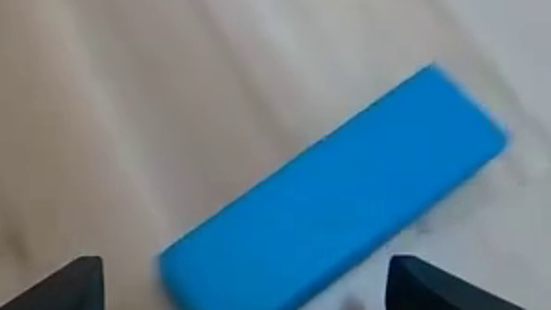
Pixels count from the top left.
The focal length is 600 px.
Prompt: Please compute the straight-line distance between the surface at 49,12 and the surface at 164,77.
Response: roughly 1.5 inches

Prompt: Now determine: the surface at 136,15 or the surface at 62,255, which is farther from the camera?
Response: the surface at 136,15

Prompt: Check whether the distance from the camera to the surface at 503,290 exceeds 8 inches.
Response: no

